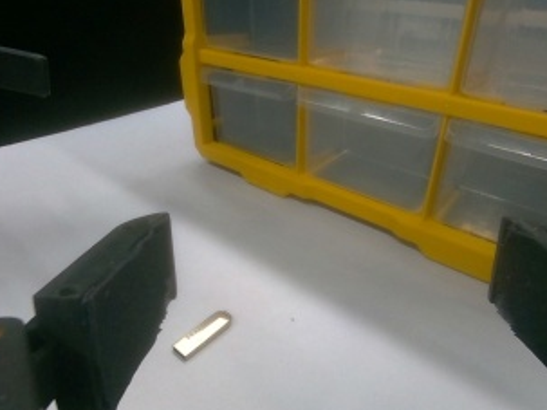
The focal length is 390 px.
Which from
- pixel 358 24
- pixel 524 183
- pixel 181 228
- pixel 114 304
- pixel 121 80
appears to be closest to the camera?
pixel 114 304

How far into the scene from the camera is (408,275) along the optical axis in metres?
0.277

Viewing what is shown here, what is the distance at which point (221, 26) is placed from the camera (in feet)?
1.195

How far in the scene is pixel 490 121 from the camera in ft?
0.752

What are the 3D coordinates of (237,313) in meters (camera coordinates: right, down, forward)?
(-0.022, 0.069, 0.251)

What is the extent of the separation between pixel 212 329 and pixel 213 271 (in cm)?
5.5

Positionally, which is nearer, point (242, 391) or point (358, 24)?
point (242, 391)

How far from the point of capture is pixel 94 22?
1.661ft

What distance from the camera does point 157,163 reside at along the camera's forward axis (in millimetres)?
436

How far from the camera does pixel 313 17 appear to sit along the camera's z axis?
0.970 ft

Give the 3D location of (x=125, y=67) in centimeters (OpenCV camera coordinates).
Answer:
(-20.3, -19.0, 55.3)

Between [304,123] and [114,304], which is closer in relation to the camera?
[114,304]

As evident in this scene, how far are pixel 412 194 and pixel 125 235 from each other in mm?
254

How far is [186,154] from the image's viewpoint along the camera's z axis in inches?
17.95

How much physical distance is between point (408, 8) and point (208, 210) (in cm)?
22.3

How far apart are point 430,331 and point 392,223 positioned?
0.308ft

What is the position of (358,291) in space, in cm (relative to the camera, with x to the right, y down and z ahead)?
(5.8, 5.9, 26.5)

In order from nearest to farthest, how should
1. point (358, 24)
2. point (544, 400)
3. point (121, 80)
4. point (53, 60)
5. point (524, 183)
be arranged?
point (544, 400), point (524, 183), point (358, 24), point (53, 60), point (121, 80)

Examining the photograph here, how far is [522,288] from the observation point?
81 millimetres

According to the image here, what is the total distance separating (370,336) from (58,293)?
20.3cm

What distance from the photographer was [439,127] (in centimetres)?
25.2

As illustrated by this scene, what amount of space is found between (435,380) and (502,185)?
132 mm

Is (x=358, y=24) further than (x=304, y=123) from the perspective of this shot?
No
